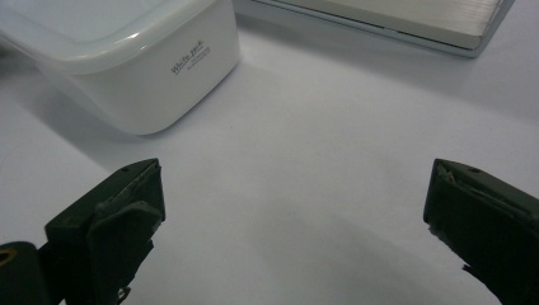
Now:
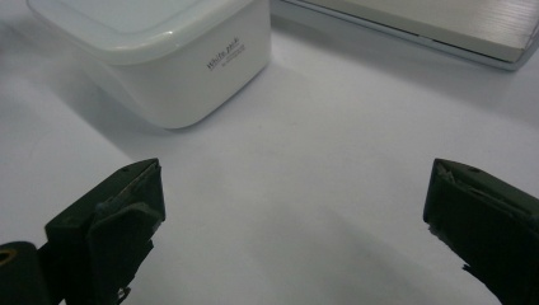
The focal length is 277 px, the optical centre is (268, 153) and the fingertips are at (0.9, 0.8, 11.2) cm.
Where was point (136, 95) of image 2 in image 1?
[102, 104]
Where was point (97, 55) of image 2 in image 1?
[55, 66]
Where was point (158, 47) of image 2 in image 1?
[119, 54]
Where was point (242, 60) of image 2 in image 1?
[208, 62]
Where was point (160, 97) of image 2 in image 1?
[126, 104]
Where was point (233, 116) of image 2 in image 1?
[205, 118]
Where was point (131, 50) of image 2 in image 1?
[92, 58]
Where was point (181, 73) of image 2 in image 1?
[145, 78]
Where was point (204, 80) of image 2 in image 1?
[170, 85]
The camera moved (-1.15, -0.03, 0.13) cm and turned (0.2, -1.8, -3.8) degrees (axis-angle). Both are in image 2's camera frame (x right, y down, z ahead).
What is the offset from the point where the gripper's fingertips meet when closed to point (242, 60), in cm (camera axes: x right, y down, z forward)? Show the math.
In image 1: (208, 62)
Lens distortion: small
With the camera's turn undone = (208, 62) rotated by (-0.2, 1.8, 3.8) degrees = (223, 60)
Parallax in x = 223 - 242 = -19 px
Pixels from centre = 223 - 268 = -45 px
Depth = (focal length * move right - pixels from centre * move ahead) / parallax = (277 * (-1.15) - (-45) * 0.13) / (-19) = (-318.55 - (-5.85)) / (-19) = -312.7 / (-19) = 16.5 cm
Right of the camera = (x - centre x) * depth / focal length = (242 - 268) * 16.5 / 277 = -1.5 cm
Down from the camera = (y - centre y) * depth / focal length = (60 - 153) * 16.5 / 277 = -5.5 cm
From the fingertips = (right, down, depth) - fingertips = (-1.5, -5.5, 16.5) - (0.9, 0.8, 11.2) = (-2.4, -6.3, 5.3) cm
Between the fingers? no
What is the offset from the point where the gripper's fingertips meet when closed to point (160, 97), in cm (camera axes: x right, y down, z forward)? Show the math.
In image 1: (126, 104)
Lens distortion: small
With the camera's turn undone = (126, 104) rotated by (-0.2, 1.8, 3.8) degrees = (140, 97)
Parallax in x = 140 - 160 = -20 px
Pixels from centre = 140 - 268 = -128 px
Depth = (focal length * move right - pixels from centre * move ahead) / parallax = (277 * (-1.15) - (-128) * 0.13) / (-20) = (-318.55 - (-16.64)) / (-20) = -301.91 / (-20) = 15.1 cm
Right of the camera = (x - centre x) * depth / focal length = (160 - 268) * 15.1 / 277 = -5.9 cm
Down from the camera = (y - centre y) * depth / focal length = (97 - 153) * 15.1 / 277 = -3.1 cm
From the fingertips = (right, down, depth) - fingertips = (-5.9, -3.1, 15.1) - (0.9, 0.8, 11.2) = (-6.8, -3.9, 3.9) cm
Between the fingers? no
